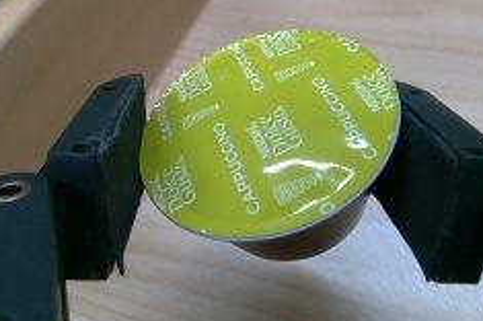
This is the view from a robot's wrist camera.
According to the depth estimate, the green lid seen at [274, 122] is 8cm from the camera.
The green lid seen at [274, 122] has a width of 5cm.
